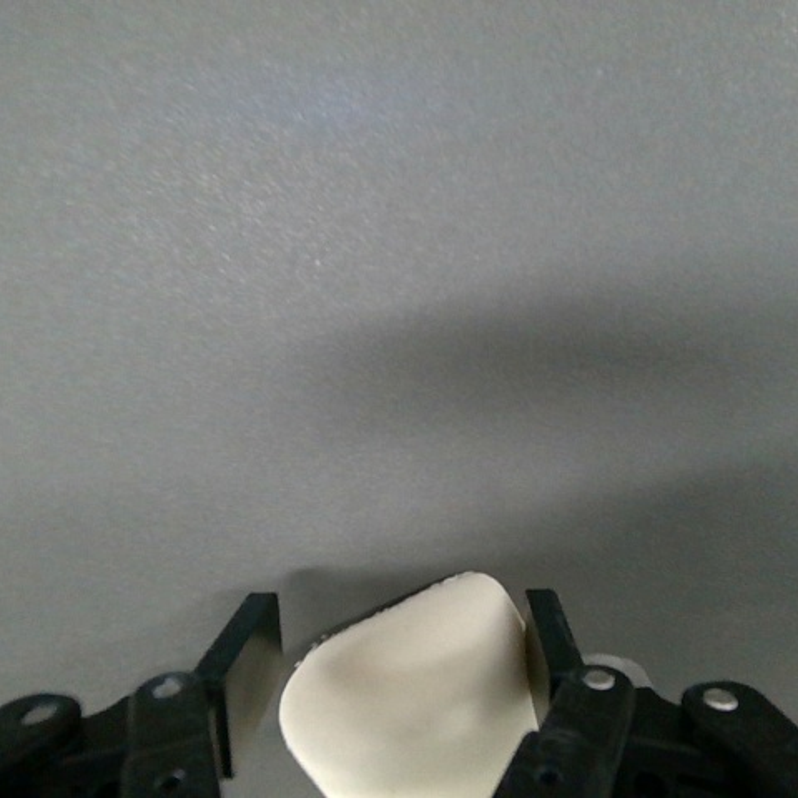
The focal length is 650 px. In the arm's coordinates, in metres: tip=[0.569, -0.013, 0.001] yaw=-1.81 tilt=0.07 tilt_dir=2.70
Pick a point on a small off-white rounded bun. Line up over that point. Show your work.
Small off-white rounded bun: at (411, 705)
Going straight down, the gripper lands at: (403, 649)
Error right in the picture ~ 0.003 m
Error up in the picture ~ 0.003 m
Picture right, in the arm's axes = (cos(yaw), sin(yaw)) = (cos(-1.81), sin(-1.81)) = (-0.237, -0.972)
Picture up, in the arm's axes = (-sin(yaw), cos(yaw)) = (0.972, -0.237)
Move = error right * picture right + error up * picture up = 0.003 * (-0.237, -0.972) + 0.003 * (0.972, -0.237) = (0.002, -0.004) m
Goal = tip + move = (0.569, -0.013) + (0.002, -0.004) = (0.571, -0.017) m
Length of the move = sqrt(0.002**2 + (-0.004)**2) = 0.004 m
Lined up to begin with (within 0.02 m)? 0.004 < 0.02, so yes
